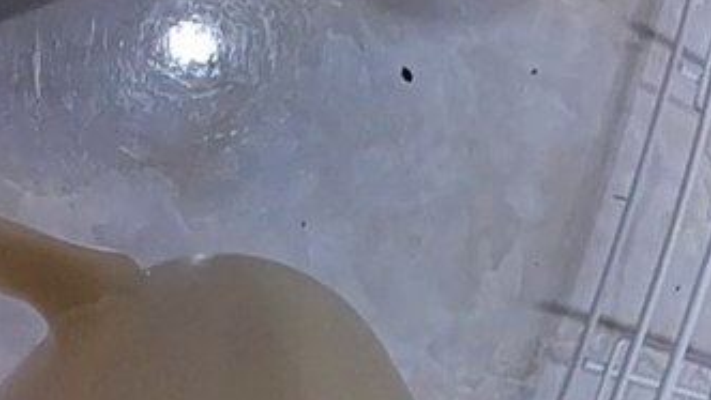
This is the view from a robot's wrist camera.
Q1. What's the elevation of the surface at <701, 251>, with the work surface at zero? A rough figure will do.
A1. ~0 centimeters.

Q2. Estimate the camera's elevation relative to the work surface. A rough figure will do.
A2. ~24 centimeters.

